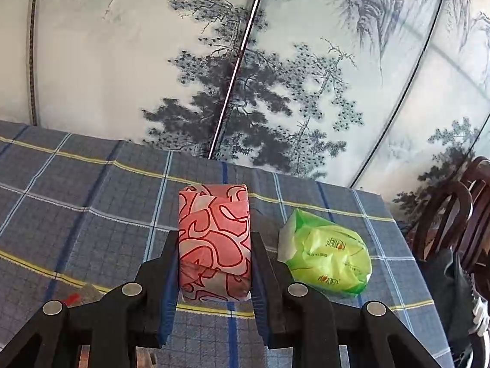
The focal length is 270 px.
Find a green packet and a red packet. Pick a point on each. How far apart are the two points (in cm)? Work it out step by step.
Green packet: at (323, 254), depth ≈ 31.4 cm
Red packet: at (212, 213), depth ≈ 11.3 cm
Difference in the image plane ≈ 17.1 cm
Depth difference = 31.4 − 11.3 = 20.1 cm
Total distance = √(difference in the image plane² + depth difference²) = √(17.1² + 20.1²) = 26.4 cm
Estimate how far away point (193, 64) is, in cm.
52.9
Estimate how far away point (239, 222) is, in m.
0.111
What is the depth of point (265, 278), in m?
0.088
